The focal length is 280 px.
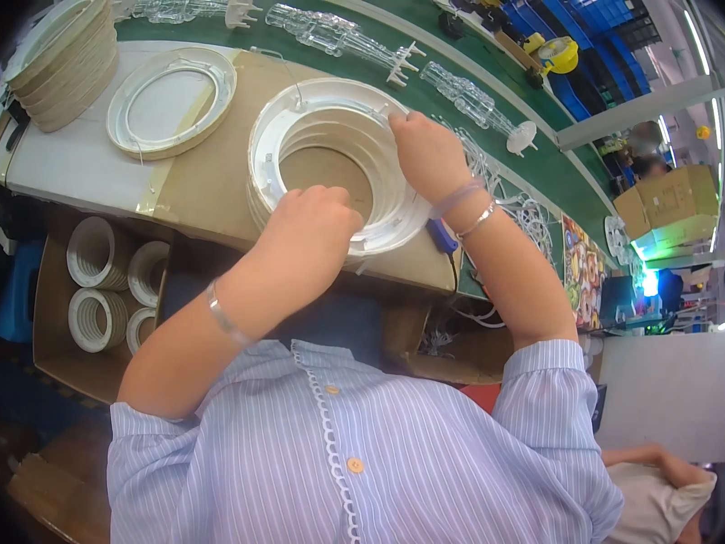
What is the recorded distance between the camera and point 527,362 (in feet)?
0.773

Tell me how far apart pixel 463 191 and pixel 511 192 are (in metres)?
0.453

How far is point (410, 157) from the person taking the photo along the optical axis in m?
0.269

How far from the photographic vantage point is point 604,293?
0.752 meters

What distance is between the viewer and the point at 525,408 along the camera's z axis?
0.196 m

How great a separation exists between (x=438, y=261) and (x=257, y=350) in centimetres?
32.8

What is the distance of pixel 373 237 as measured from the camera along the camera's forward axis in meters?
0.310

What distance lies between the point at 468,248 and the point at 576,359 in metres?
0.166

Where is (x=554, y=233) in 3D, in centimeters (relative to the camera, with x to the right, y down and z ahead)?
(51.9, -10.6, 62.6)

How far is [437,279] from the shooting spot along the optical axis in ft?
1.490

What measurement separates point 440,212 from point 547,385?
199mm

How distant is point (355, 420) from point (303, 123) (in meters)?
0.334

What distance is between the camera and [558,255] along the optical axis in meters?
0.634

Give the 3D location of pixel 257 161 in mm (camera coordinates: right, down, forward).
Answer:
(-110, -116, 262)

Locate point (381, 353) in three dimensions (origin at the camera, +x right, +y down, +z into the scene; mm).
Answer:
(40, 176, 584)

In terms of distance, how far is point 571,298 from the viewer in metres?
0.648

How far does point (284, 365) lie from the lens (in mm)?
319
